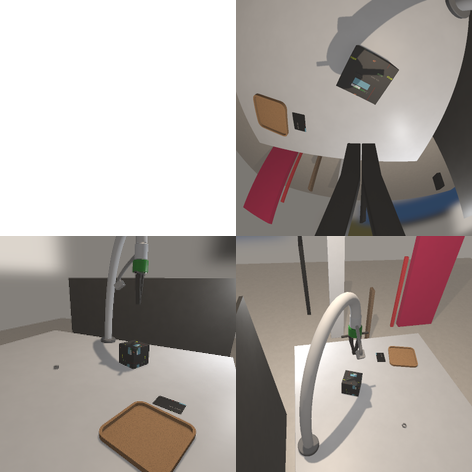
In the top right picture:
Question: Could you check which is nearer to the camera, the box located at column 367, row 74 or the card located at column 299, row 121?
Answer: The box.

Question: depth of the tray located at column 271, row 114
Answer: 0.412 meters.

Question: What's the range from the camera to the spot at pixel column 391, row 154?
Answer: 0.493 meters.

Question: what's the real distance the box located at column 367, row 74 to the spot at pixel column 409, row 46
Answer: 0.157 meters.

